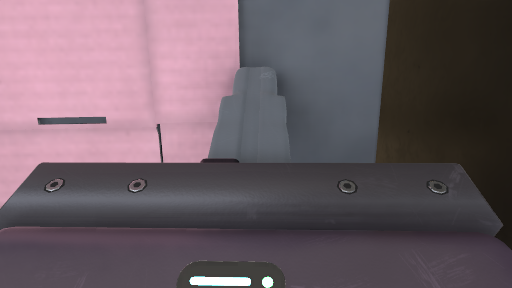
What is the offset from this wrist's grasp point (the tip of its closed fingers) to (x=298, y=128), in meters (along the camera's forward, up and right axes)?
(0.011, -0.023, 0.024)

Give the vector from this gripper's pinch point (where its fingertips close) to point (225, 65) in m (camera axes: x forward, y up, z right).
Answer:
(0.000, 0.010, -0.016)

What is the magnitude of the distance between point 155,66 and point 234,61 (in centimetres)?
4.2

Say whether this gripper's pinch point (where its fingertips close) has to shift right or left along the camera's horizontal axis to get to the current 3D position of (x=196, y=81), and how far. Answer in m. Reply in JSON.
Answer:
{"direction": "left", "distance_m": 0.032}

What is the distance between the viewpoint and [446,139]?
0.611 m

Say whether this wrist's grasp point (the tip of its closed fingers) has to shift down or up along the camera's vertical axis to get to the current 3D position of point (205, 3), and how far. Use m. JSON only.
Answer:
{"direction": "up", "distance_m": 0.039}

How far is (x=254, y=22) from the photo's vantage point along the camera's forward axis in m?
0.158

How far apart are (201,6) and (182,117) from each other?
0.190 ft

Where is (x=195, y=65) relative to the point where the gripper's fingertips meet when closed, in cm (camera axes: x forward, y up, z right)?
(-0.1, 1.0, -3.2)

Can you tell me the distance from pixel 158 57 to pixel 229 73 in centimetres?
3.8

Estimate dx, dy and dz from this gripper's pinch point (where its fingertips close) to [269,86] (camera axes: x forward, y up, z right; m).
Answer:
(-0.023, -0.006, 0.006)

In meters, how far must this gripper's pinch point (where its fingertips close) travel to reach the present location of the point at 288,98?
0.020

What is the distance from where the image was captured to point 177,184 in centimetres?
7.4

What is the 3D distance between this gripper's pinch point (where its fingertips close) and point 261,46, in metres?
0.020

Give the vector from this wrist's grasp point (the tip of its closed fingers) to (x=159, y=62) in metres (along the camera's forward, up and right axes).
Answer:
(-0.001, 0.011, -0.051)

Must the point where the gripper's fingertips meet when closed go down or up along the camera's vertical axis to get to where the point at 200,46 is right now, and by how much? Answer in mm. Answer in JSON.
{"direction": "up", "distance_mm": 19}

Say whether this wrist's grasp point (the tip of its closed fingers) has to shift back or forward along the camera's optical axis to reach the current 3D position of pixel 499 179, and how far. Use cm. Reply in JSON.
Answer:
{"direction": "forward", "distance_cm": 32.2}

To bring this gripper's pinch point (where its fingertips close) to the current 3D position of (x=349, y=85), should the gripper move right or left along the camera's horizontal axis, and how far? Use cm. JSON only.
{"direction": "right", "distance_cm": 5.1}

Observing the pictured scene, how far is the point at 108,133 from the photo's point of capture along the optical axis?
0.168 meters

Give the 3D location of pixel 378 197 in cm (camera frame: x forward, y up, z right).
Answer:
(6.9, -1.2, 2.8)
